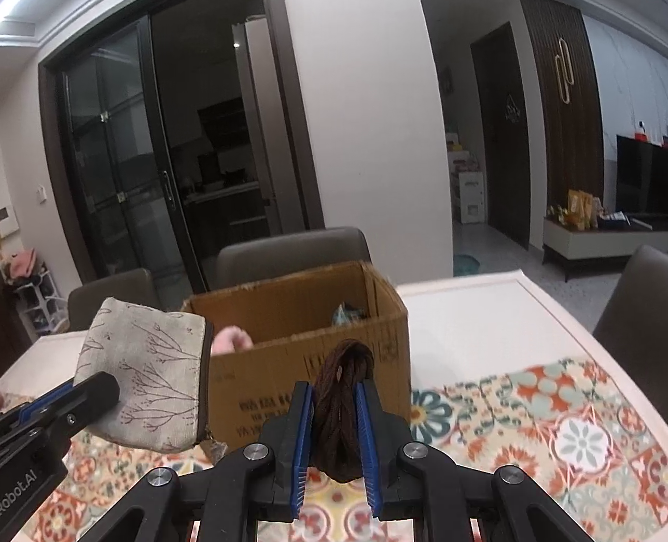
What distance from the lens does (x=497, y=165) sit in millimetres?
2899

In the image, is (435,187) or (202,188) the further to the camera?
(202,188)

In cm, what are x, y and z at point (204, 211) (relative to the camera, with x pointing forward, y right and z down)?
(335.4, -144.4, -69.9)

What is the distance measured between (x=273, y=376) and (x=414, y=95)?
1.34m

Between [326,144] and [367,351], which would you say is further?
[326,144]

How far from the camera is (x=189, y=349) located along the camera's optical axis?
0.16 meters

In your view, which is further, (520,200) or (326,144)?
(520,200)

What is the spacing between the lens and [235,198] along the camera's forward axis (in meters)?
3.30

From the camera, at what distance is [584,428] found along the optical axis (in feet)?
0.81

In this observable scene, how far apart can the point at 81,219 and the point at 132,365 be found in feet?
6.68

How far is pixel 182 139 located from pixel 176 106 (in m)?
0.43

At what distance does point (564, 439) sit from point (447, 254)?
1.30 metres

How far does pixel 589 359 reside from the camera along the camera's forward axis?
34.2 cm

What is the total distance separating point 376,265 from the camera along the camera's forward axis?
152.2cm

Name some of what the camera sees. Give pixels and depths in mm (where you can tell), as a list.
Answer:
- box (380, 333): 260 mm
- coiled brown cord (341, 404)

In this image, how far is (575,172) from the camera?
193.5cm

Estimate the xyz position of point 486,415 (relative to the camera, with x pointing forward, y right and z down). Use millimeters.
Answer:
(310, 177, 162)

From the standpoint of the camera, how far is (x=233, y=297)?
0.38 meters
